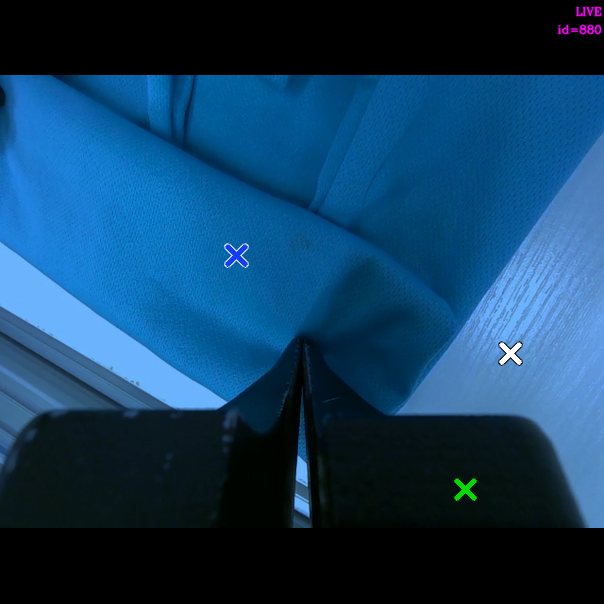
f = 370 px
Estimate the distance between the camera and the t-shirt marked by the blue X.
about 14.0 centimetres
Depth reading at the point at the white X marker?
about 13.0 centimetres
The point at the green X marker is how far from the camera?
about 3.1 centimetres
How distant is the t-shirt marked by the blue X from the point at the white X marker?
about 10.6 centimetres
